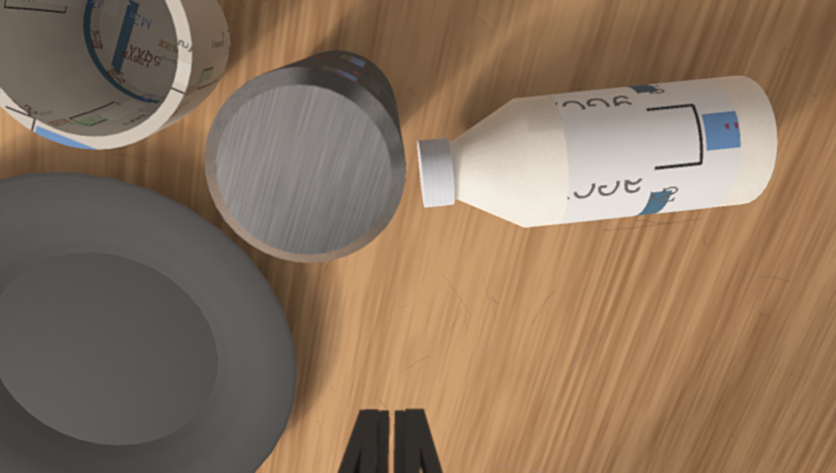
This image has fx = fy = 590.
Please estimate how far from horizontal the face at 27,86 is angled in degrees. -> 89°
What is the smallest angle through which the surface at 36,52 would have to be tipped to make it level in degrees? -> 88°
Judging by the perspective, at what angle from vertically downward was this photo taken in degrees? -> 20°
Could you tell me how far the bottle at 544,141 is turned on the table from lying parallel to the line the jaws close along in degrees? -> 5°
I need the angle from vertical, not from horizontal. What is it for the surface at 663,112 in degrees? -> 46°
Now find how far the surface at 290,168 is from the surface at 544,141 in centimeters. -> 12.0 cm
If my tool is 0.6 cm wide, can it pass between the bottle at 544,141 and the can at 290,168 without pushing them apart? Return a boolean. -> true
